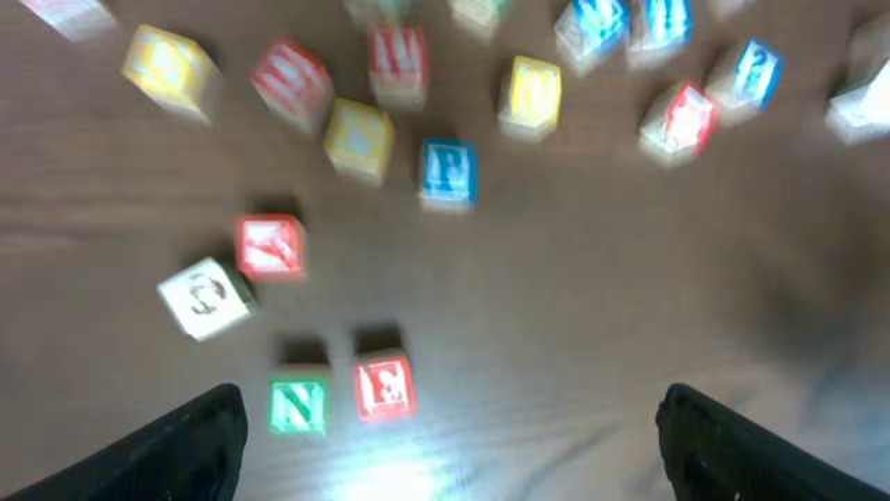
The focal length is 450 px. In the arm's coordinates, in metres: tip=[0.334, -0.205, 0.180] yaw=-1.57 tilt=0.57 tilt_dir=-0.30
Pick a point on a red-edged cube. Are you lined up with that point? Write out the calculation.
Red-edged cube: at (384, 384)
Going straight down, the gripper lands at: (388, 331)
Error right in the picture ≈ -0.003 m
Error up in the picture ≈ -0.026 m
Picture right, in the arm's axes = (cos(yaw), sin(yaw)) = (cos(-1.57), sin(-1.57)) = (0.001, -1.000)
Picture up, in the arm's axes = (-sin(yaw), cos(yaw)) = (1.000, 0.001)
Move = error right × picture right + error up × picture up = -0.003 × (0.001, -1.000) + (-0.026) × (1.000, 0.001) = (-0.026, 0.003) m
New position = tip + move = (0.334, -0.205) + (-0.026, 0.003) = (0.308, -0.202) m
Distance to move = √((-0.026)² + 0.003²) = 0.026 m
Lined up (within 0.02 m)? 0.026 ≥ 0.02, so no
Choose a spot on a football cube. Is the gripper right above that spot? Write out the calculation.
Football cube: at (359, 138)
Going straight down, the gripper lands at: (388, 331)
Error right in the picture ≈ -0.021 m
Error up in the picture ≈ 0.107 m
Picture right, in the arm's axes = (cos(yaw), sin(yaw)) = (cos(-1.57), sin(-1.57)) = (0.001, -1.000)
Picture up, in the arm's axes = (-sin(yaw), cos(yaw)) = (1.000, 0.001)
Move = error right × picture right + error up × picture up = -0.021 × (0.001, -1.000) + 0.107 × (1.000, 0.001) = (0.107, 0.021) m
New position = tip + move = (0.334, -0.205) + (0.107, 0.021) = (0.441, -0.184) m
Distance to move = √(0.107² + 0.021²) = 0.109 m
Lined up (within 0.02 m)? 0.109 ≥ 0.02, so no
